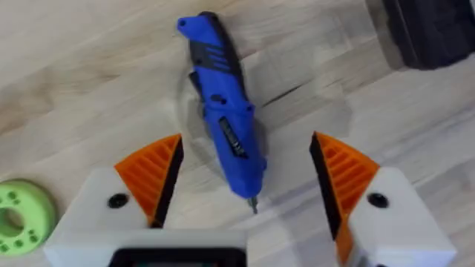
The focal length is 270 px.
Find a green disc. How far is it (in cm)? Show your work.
Pixel: (27, 206)
Edge pixels: (28, 182), (28, 251)
Apparent span = 251 − 182 = 69 px
True span ≈ 8.3 cm
Depth = focal length × true span / apparent span = 270 × 8.3 / 69 = 32.5 cm
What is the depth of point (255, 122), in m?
0.33
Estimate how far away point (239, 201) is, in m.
0.34
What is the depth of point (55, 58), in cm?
31.2
